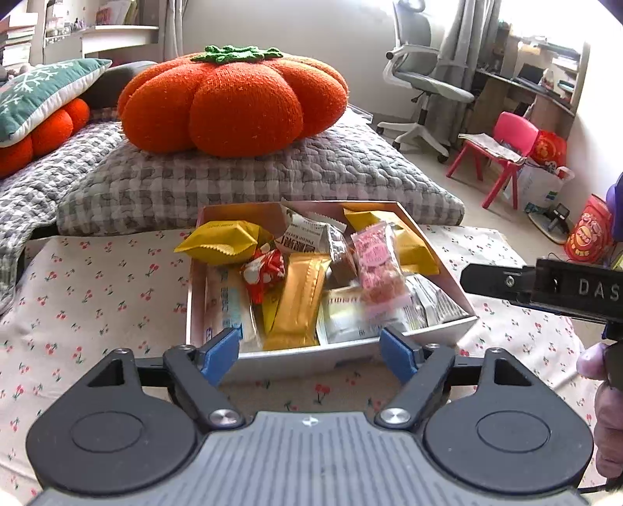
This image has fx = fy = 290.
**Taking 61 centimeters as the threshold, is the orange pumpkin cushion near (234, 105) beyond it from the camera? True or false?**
False

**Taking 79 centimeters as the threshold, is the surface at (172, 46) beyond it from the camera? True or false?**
True

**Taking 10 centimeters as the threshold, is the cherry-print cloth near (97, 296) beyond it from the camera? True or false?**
True

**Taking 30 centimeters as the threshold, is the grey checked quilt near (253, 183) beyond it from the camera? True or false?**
True

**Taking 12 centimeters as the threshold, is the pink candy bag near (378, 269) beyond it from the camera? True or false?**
True

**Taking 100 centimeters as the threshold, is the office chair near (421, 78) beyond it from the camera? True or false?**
True

